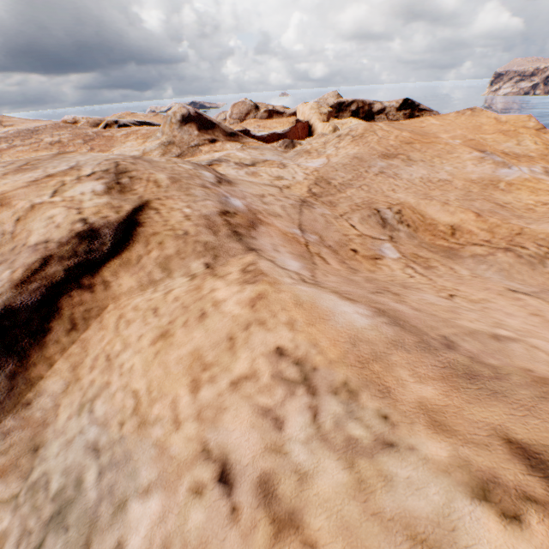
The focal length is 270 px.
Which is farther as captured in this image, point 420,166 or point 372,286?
point 420,166

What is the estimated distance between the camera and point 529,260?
5543 millimetres

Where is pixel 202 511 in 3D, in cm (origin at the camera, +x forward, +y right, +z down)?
(182, -48, 157)

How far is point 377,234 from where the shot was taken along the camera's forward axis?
21.8 ft

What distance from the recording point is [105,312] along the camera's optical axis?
3.70m

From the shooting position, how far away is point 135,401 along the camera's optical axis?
262cm

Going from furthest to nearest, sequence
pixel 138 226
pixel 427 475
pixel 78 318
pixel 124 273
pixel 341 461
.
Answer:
pixel 138 226 > pixel 124 273 > pixel 78 318 > pixel 341 461 > pixel 427 475

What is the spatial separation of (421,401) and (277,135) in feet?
120

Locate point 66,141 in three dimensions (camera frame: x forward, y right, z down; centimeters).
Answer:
(1953, -1480, -943)

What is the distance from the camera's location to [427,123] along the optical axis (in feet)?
41.3

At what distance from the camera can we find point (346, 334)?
94.0 inches

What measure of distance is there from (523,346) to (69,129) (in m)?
28.7

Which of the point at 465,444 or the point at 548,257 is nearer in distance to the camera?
the point at 465,444

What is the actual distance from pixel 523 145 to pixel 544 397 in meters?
12.8

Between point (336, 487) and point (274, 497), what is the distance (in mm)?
380

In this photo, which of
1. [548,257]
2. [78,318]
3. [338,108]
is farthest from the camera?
[338,108]

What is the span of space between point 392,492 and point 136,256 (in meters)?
3.99

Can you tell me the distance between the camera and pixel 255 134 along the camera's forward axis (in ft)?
106

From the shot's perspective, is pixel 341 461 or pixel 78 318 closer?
pixel 341 461

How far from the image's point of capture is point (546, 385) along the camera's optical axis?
5.92 feet

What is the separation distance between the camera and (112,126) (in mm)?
22891

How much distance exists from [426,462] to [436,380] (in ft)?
2.13

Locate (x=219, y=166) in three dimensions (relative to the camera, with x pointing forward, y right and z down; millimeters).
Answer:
(9406, -1896, -3689)
